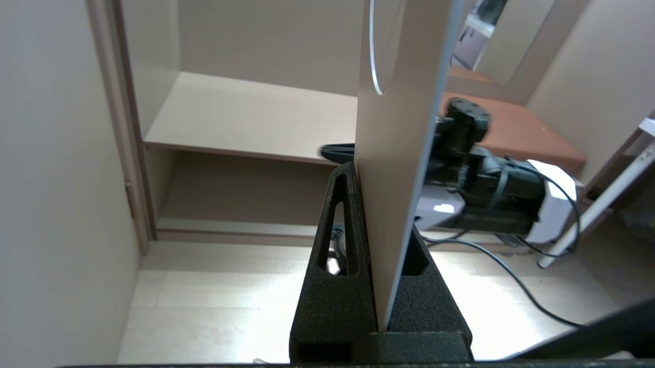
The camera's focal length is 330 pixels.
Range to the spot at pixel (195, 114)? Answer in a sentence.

The spot at pixel (195, 114) sits about 0.993 meters away.

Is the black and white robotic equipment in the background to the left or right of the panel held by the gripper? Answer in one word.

Right

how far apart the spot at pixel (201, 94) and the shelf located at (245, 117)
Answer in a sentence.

My estimate is 0.183 meters.

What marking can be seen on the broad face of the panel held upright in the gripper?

It has a thin, curved white line near the top.

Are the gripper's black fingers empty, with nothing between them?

No, they are holding a thin, flat panel.

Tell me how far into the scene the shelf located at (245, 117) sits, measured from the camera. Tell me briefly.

Estimated at 1.040 meters.

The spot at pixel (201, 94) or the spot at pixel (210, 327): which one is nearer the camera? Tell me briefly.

the spot at pixel (210, 327)

